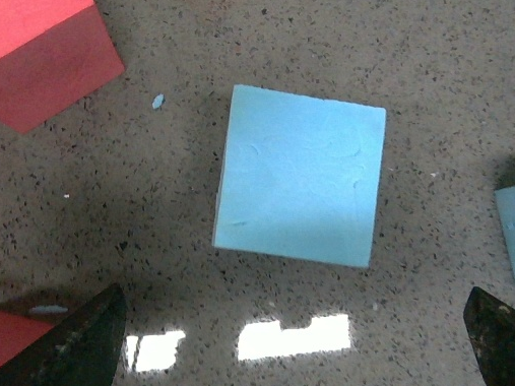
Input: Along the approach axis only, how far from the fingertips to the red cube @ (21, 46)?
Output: 7.2 cm.
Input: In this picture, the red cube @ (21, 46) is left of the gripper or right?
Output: Left.
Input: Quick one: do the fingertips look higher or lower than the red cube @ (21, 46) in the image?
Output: Lower.
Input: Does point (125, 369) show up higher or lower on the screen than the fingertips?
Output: Lower.
